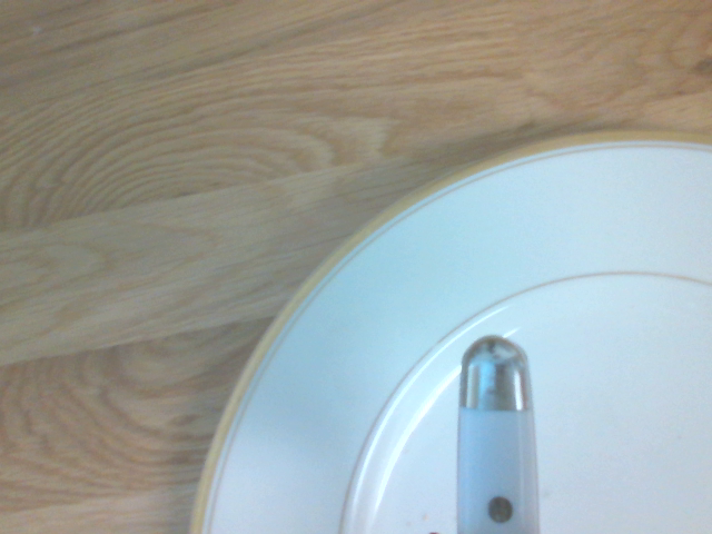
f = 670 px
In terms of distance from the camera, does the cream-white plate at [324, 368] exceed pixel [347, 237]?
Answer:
No.
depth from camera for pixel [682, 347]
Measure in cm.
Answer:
22.2 centimeters.
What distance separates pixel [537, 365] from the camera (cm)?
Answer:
22.5 centimeters.
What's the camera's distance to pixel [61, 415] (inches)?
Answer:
9.7 inches.
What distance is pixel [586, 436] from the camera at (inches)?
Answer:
8.6 inches.
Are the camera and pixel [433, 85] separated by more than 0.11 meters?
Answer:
Yes.
